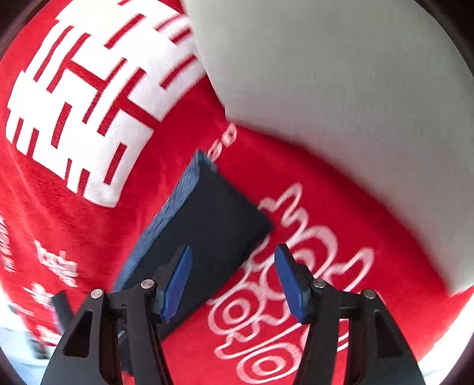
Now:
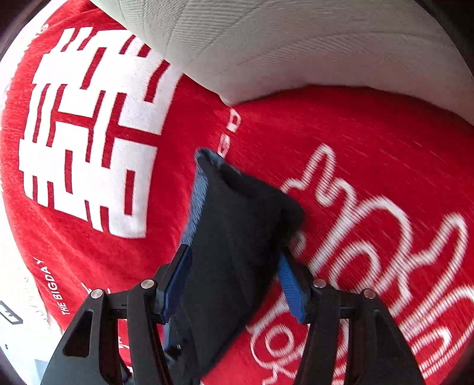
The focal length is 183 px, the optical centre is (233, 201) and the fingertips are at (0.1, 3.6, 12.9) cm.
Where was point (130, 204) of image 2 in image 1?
[112, 175]
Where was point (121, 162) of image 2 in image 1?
[117, 133]
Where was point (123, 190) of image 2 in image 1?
[109, 160]
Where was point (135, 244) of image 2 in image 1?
[103, 213]
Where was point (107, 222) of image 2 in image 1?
[84, 186]
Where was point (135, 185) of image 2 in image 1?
[122, 159]
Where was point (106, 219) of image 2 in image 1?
[84, 183]
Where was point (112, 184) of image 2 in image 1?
[101, 151]
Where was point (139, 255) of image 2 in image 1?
[102, 224]
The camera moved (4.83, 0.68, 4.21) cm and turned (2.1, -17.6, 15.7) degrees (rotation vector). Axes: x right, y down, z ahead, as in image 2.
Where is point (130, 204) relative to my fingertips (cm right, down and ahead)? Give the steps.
Match in image 1: (112, 175)
Lens distortion: too large to triangulate
Estimated depth ≈ 27.1 cm
Right of the camera ≈ -17.1 cm
Down from the camera ≈ 0.5 cm
Offset = (right, down, depth) - fingertips = (-17.1, 0.5, 27.1) - (0.1, 3.6, 12.9) = (-17.2, -3.1, 14.2) cm
If I closed now, would that point be between the fingertips? no
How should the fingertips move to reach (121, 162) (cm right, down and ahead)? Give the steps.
Match in image 1: (117, 133)
Lens distortion: too large to triangulate
Estimated depth ≈ 24.1 cm
Right of the camera ≈ -17.4 cm
Down from the camera ≈ -6.1 cm
Offset = (right, down, depth) - fingertips = (-17.4, -6.1, 24.1) - (0.1, 3.6, 12.9) = (-17.5, -9.7, 11.2) cm
If I closed now, would that point be between the fingertips? no
